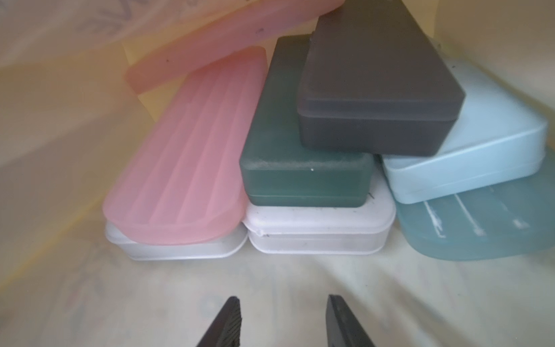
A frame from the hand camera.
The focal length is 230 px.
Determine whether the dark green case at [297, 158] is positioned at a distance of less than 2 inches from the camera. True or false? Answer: false
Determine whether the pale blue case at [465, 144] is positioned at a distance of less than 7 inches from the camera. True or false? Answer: true
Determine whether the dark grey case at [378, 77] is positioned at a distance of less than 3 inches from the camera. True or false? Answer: false
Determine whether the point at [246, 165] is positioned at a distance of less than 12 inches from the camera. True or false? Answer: true
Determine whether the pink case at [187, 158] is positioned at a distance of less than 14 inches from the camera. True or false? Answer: true
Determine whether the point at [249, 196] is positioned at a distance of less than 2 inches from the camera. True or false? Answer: false
